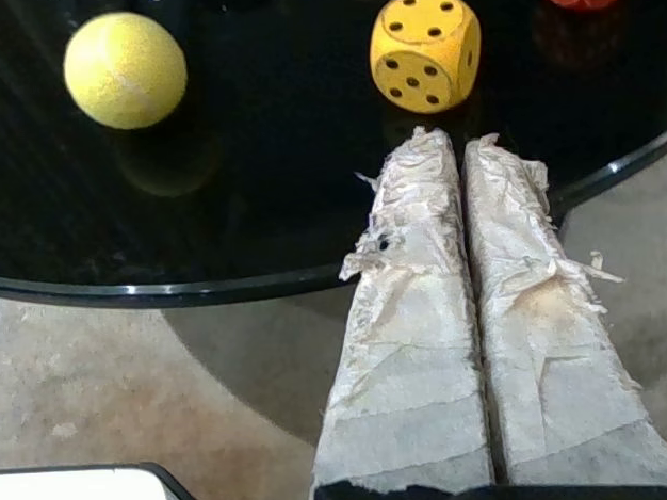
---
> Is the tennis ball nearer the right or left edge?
left
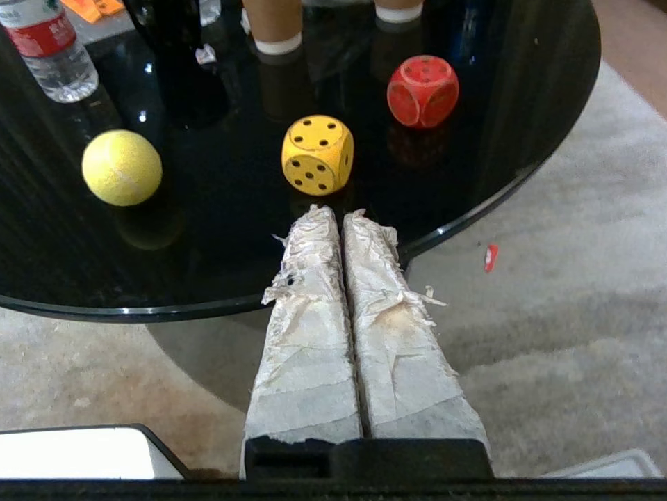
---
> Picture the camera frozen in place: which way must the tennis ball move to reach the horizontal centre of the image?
right
